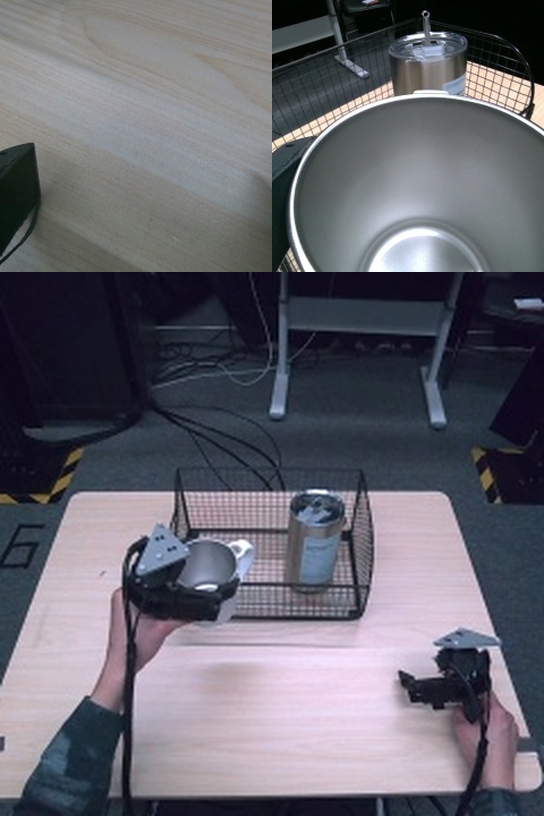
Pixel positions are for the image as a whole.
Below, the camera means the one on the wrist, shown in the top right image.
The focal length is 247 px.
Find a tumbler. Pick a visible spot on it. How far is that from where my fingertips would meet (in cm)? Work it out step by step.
Where the fingertips would meet: pixel (431, 152), depth ≈ 11.4 cm
Tumbler: pixel (429, 62), depth ≈ 23.8 cm
Ahead = object depth - fingertip depth = 23.8 - 11.4 = 12.4 cm
Right of the fingertips ≈ 0.8 cm
Down from the fingertips ≈ -7.8 cm
Total distance = √(ahead² + right² + down²) = √(12.4² + 0.8² + (-7.8)²) = 14.7 cm
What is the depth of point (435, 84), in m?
0.250
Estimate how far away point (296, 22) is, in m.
1.760
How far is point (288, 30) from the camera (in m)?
1.743
